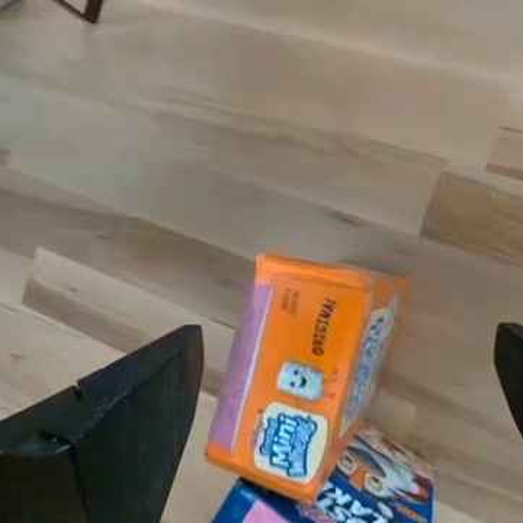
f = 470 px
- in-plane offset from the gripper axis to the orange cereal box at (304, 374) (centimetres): 1.2 to the left, then 2.7 down
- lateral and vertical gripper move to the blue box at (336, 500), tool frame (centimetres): 0.1 to the left, then 8.8 down
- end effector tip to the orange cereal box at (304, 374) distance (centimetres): 4.1
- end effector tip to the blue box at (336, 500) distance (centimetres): 9.5
